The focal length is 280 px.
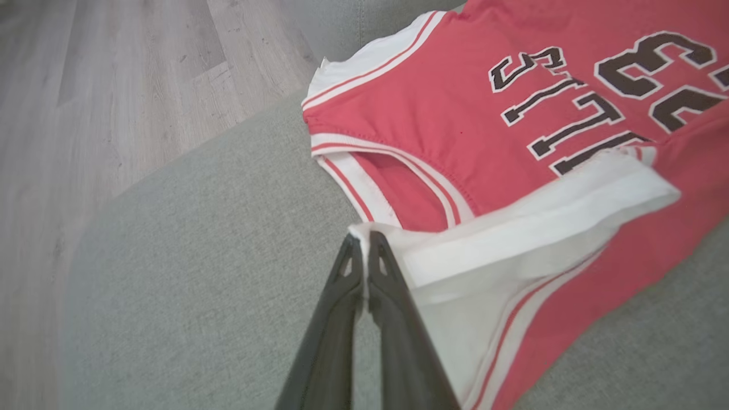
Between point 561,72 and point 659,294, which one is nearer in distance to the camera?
point 659,294

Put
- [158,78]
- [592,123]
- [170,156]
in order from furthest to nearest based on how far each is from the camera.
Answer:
[158,78]
[170,156]
[592,123]

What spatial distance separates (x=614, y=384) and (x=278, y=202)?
0.741 feet

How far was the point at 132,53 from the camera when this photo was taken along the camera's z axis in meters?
1.06

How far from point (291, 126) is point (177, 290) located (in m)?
0.16

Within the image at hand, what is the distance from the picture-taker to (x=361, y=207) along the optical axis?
0.622ft

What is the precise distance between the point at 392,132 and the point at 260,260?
0.13 metres

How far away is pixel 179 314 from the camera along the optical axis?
0.20 meters

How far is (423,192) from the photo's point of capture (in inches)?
7.24

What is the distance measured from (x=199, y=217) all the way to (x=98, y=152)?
99.3 centimetres

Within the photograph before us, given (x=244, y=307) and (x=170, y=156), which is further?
(x=170, y=156)

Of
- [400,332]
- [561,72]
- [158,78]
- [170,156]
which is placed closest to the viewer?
[400,332]

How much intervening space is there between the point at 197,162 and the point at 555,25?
331 millimetres

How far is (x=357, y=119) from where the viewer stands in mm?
219

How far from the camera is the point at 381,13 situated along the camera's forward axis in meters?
0.37

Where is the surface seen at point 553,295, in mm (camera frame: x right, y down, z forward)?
(95, 40, 137)

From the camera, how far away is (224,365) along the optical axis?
17.4 cm

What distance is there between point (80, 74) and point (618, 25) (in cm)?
170.8

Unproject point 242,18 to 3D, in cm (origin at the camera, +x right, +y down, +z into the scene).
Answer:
(-44.6, -72.9, 99.5)

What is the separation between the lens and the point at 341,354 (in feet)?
0.20

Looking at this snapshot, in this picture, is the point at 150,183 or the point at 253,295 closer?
the point at 253,295

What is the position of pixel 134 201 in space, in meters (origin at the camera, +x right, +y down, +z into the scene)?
(-0.227, -0.015, 0.268)

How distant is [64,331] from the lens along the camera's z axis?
0.752 feet
